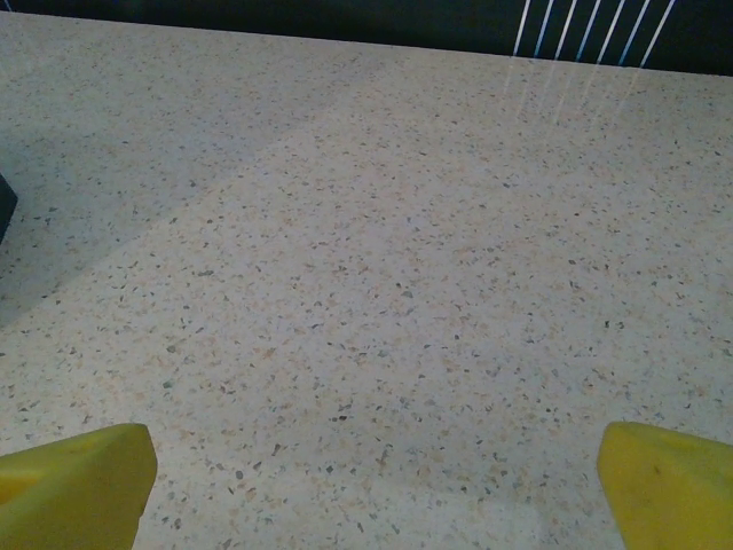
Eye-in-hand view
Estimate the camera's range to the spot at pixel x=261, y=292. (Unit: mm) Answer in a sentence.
Seen from the camera, the spot at pixel x=261, y=292 lies at a depth of 219 mm.

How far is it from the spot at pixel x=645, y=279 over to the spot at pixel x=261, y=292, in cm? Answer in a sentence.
A string stretched from the spot at pixel x=645, y=279 to the spot at pixel x=261, y=292 would measure 19.6 cm.

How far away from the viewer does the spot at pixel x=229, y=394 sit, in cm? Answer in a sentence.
The distance from the camera to the spot at pixel x=229, y=394 is 18.4 cm.

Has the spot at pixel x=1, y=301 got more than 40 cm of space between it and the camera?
No

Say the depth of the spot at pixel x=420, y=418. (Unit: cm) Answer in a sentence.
The z-distance from the camera to the spot at pixel x=420, y=418 is 18.0 cm.

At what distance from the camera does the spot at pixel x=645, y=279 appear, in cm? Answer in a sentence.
Measured from the camera, the spot at pixel x=645, y=279 is 23.0 cm away.

